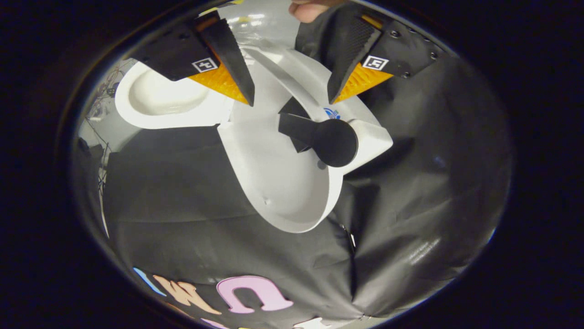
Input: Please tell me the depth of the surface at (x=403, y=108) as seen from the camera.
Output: about 11.2 inches
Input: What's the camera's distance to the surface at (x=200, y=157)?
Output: about 23.9 inches
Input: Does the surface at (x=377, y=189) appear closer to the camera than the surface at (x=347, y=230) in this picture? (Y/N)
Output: Y
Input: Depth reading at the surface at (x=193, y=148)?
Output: about 24.4 inches
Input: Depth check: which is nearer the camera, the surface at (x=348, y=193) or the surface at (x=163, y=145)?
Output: the surface at (x=348, y=193)
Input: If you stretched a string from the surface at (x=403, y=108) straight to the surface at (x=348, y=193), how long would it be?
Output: about 14.7 inches
